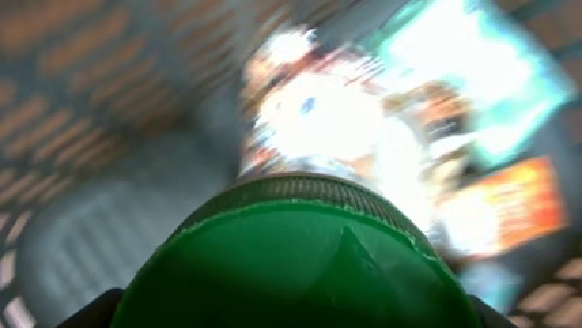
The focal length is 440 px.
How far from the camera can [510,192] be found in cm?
29.5

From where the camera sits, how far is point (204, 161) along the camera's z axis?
284 mm

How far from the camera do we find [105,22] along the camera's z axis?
121 mm

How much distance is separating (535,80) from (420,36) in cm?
8.5

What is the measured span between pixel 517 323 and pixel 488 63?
177 mm

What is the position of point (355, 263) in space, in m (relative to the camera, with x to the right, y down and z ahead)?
(0.010, 0.016, 0.071)

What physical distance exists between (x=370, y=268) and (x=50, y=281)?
259 millimetres

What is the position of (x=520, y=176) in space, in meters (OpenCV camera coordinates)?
(0.154, 0.008, 0.296)

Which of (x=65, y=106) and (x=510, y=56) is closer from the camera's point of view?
(x=65, y=106)

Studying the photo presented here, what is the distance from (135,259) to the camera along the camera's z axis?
0.914 ft

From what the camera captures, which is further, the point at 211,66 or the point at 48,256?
the point at 48,256

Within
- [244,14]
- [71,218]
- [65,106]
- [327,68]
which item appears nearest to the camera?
[65,106]

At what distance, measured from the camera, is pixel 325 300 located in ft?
0.236

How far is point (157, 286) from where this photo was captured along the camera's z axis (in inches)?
2.85

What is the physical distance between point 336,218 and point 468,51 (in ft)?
0.872

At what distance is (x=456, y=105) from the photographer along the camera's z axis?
0.942ft

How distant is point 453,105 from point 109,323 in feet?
0.848

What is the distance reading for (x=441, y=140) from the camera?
277 mm

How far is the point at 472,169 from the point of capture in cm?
29.6

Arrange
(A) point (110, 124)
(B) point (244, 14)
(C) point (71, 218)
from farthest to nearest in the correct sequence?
(C) point (71, 218) → (A) point (110, 124) → (B) point (244, 14)

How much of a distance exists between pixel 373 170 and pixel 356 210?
0.194m

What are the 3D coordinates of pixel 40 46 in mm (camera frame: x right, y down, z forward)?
(-64, -30, 112)
